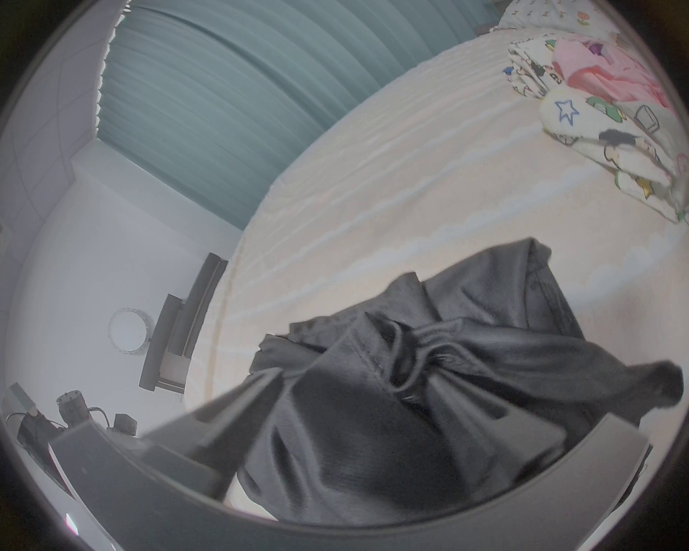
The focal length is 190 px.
If I'm looking through this camera, how far away is the surface at (212,158)?
Options: 505.5cm | 262.1cm | 70.4cm | 135.9cm
Answer: 135.9cm
I'd like to know which is nearer the camera: the surface at (504,251) or the surface at (249,172).
Options: the surface at (504,251) | the surface at (249,172)
Answer: the surface at (504,251)
Depth to the surface at (502,322), please.
Options: 25.9cm | 51.4cm | 6.6cm | 13.1cm
Answer: 6.6cm
Give me the range from the camera to the surface at (402,148).
Options: 9.0cm | 14.5cm | 37.8cm | 23.4cm
Answer: 23.4cm
Is the surface at (374,149) less than 16cm from the camera?
Options: No | Yes
Answer: No
